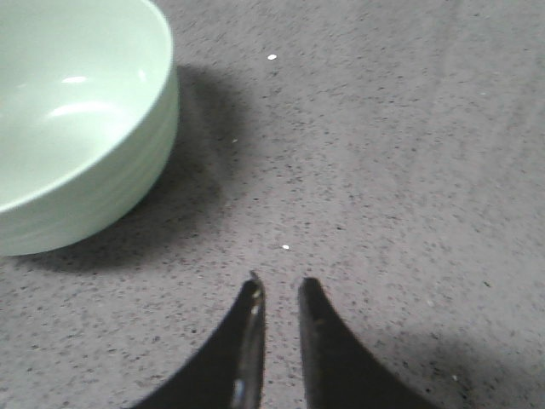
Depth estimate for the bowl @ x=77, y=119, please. 32.7cm
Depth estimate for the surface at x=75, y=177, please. 18.9cm
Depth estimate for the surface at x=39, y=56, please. 31.0cm
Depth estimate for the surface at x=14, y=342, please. 24.3cm
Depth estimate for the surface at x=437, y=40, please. 36.7cm
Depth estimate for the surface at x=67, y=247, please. 27.8cm
